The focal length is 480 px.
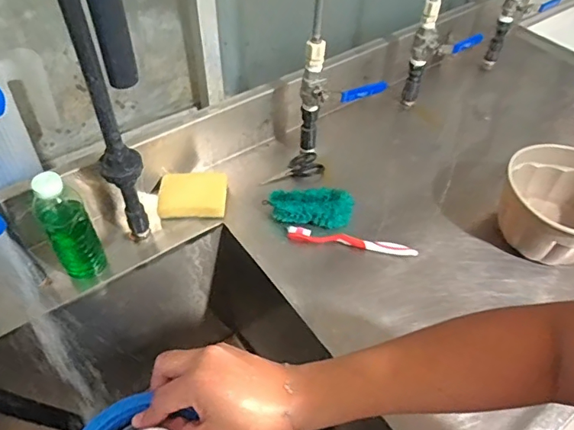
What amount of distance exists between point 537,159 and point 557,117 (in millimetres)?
233

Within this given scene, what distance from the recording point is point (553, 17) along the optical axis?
1316mm

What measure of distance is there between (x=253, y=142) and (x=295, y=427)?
0.554 meters

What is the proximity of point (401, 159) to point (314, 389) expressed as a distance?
71.1 centimetres

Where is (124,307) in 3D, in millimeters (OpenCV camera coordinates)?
(-240, 137, 715)

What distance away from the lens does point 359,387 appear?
37.2 centimetres

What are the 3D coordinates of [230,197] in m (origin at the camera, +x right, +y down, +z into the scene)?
(-0.090, -0.029, 0.776)

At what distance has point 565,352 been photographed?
0.364 metres

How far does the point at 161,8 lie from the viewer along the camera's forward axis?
0.737 meters

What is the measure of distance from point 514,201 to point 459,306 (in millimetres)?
161

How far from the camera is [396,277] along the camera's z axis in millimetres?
679

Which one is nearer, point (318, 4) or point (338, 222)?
point (318, 4)

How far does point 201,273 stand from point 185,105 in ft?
1.032

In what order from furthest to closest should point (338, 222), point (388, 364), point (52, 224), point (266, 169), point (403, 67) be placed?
point (403, 67)
point (266, 169)
point (338, 222)
point (52, 224)
point (388, 364)

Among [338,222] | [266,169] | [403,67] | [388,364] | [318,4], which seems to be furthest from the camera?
[403,67]

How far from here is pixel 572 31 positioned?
1.346m

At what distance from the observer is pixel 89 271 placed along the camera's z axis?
25.64 inches

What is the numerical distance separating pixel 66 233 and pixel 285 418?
375 mm

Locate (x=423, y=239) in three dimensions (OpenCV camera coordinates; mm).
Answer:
(209, 38, 741)

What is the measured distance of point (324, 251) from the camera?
70.0cm

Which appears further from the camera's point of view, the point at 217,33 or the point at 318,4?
the point at 217,33

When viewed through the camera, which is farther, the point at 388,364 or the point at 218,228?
the point at 218,228

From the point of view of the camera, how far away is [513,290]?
67.9 cm
